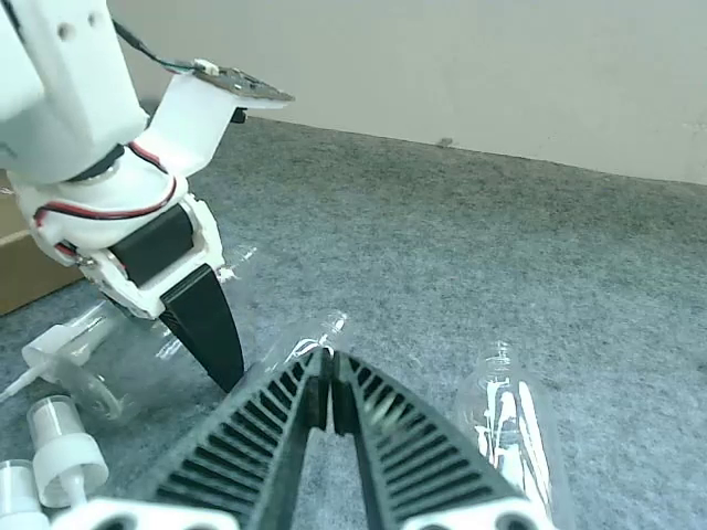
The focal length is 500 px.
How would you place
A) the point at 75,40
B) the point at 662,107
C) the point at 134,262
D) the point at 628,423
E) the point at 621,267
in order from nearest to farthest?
the point at 75,40 → the point at 134,262 → the point at 628,423 → the point at 621,267 → the point at 662,107

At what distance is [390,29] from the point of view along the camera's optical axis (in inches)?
15.32

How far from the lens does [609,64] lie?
0.379 meters

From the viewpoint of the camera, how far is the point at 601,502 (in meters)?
0.209

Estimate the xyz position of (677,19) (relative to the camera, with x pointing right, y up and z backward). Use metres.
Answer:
(0.221, 0.175, -0.352)

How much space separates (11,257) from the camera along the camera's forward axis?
237 mm

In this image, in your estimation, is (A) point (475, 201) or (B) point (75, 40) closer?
(B) point (75, 40)

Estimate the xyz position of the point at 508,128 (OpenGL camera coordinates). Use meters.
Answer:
(0.120, 0.116, -0.422)

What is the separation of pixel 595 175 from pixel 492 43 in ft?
0.458

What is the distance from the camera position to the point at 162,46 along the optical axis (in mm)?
429

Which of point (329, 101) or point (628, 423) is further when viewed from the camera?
point (329, 101)

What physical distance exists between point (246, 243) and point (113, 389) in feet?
0.391

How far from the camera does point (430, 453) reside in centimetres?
8.8

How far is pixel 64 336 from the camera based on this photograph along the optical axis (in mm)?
226

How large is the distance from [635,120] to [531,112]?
0.267ft

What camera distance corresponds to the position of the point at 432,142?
17.38 inches

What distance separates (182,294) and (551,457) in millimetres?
173

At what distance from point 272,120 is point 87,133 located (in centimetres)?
31.5

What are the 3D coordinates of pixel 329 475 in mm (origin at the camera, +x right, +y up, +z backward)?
(-15, -87, -208)

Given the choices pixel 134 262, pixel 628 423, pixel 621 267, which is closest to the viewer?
pixel 134 262

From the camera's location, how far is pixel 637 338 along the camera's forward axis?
28.4cm

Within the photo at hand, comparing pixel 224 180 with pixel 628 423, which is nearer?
pixel 628 423

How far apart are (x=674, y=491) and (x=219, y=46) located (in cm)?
43.4
